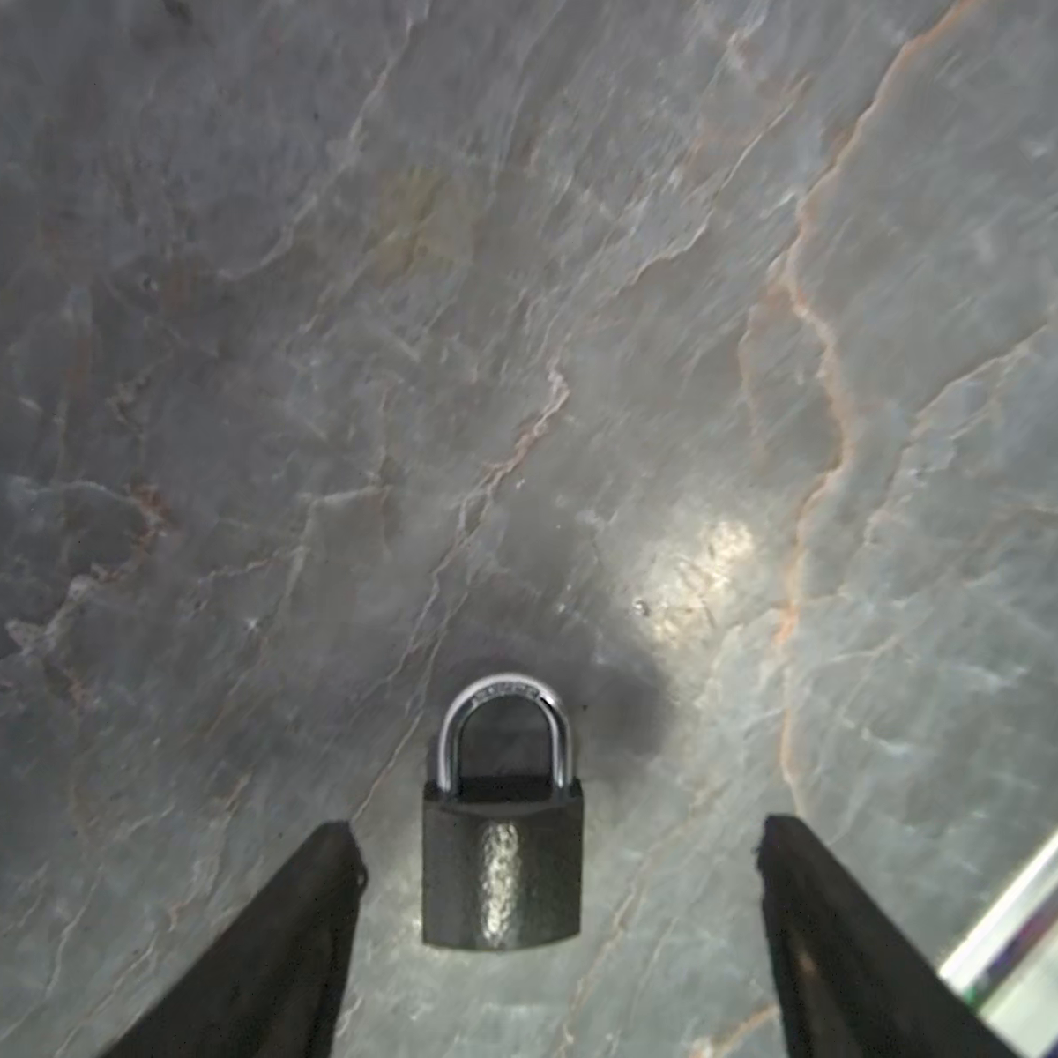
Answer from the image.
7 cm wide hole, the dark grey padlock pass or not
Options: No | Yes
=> Yes
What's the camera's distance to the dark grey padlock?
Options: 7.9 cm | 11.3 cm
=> 11.3 cm
